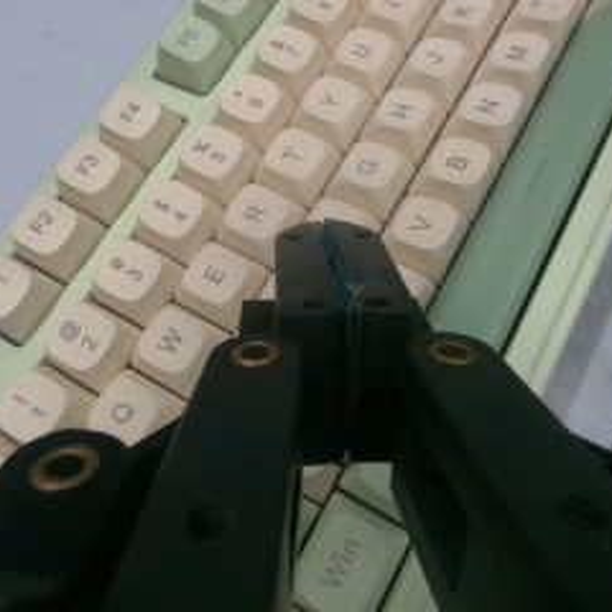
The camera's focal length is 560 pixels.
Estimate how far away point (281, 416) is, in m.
0.066
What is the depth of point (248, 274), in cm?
13.1
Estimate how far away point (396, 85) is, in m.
0.149
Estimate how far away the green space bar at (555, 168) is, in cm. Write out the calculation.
Real span ≈ 1.7 cm
Opposite edges: (516, 149), (583, 181)
Span in pixels = √((583 - 516)² + (181 - 149)²) = 74 px
Depth = focal length × real span / span in pixels = 560 × 1.7 / 74 = 12.9 cm
